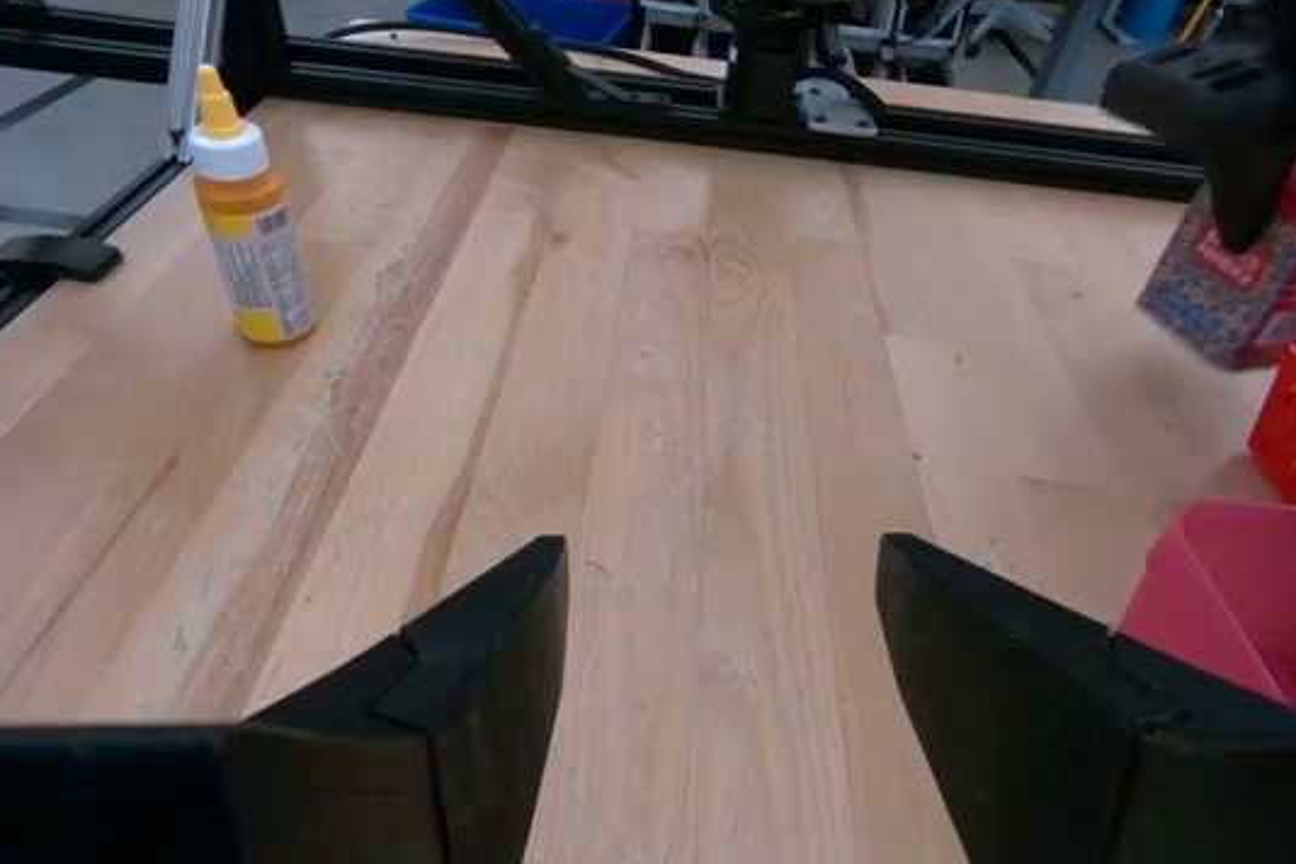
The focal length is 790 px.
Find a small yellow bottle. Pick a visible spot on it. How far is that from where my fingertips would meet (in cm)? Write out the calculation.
Where the fingertips would meet: at (721, 567), depth ≈ 10.9 cm
Small yellow bottle: at (239, 188), depth ≈ 31.4 cm
Forward = object depth − fingertip depth = 31.4 − 10.9 = 20.5 cm
Right of the fingertips ≈ -17.4 cm
Down from the fingertips ≈ -11.7 cm
Straight-line distance = √(forward² + right² + down²) = √(20.5² + (-17.4)² + (-11.7)²) = 29.3 cm
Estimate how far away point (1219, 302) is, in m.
0.374
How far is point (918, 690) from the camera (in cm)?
9.3
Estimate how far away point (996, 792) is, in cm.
7.7
